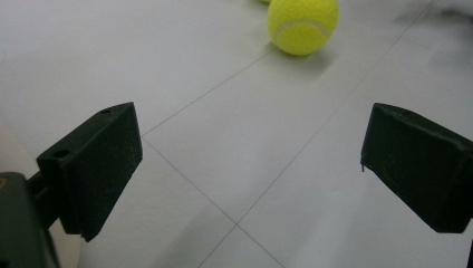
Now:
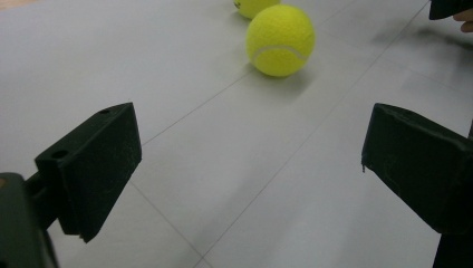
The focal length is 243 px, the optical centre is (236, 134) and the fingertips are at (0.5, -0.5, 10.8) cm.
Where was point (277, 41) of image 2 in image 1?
[302, 15]
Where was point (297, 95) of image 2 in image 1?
[317, 75]
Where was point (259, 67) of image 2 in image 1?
[280, 45]
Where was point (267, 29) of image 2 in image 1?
[291, 3]
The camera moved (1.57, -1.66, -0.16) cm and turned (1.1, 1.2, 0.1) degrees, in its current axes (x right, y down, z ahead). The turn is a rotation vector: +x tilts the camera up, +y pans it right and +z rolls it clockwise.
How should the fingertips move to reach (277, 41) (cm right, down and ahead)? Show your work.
Match in image 1: (302, 15)
Lens distortion: small
With the camera's turn undone = (302, 15) rotated by (-1.1, -1.2, -0.1) degrees = (296, 21)
Disparity in y = 21 − 41 = -20 px
Pixels from centre = 21 − 134 = -113 px
Depth = (focal length × move down − pixels from centre × move ahead) ÷ disparity = (243 × (-1.66) − (-113) × (-0.16)) ÷ (-20) = (-403.38 − 18.08) ÷ (-20) = -421.46 ÷ (-20) = 21.1 cm
Right of the camera = (x − centre x) × depth ÷ focal length = (277 − 236) × 21.1 ÷ 243 = 3.6 cm
Down from the camera = (y − centre y) × depth ÷ focal length = (41 − 134) × 21.1 ÷ 243 = -8.1 cm
Offset = (right, down, depth) − fingertips = (3.6, -8.1, 21.1) − (0.5, -0.5, 10.8) = (3.1, -7.6, 10.3) cm
Between the fingers? no
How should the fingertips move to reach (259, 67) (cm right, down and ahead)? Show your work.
Match in image 1: (280, 45)
Lens distortion: small
With the camera's turn undone = (280, 45) rotated by (-1.1, -1.2, -0.1) degrees = (274, 50)
Disparity in y = 50 − 67 = -17 px
Pixels from centre = 50 − 134 = -84 px
Depth = (focal length × move down − pixels from centre × move ahead) ÷ disparity = (243 × (-1.66) − (-84) × (-0.16)) ÷ (-17) = (-403.38 − 13.44) ÷ (-17) = -416.82 ÷ (-17) = 24.5 cm
Right of the camera = (x − centre x) × depth ÷ focal length = (259 − 236) × 24.5 ÷ 243 = 2.3 cm
Down from the camera = (y − centre y) × depth ÷ focal length = (67 − 134) × 24.5 ÷ 243 = -6.8 cm
Offset = (right, down, depth) − fingertips = (2.3, -6.8, 24.5) − (0.5, -0.5, 10.8) = (1.8, -6.3, 13.7) cm
Between the fingers? no
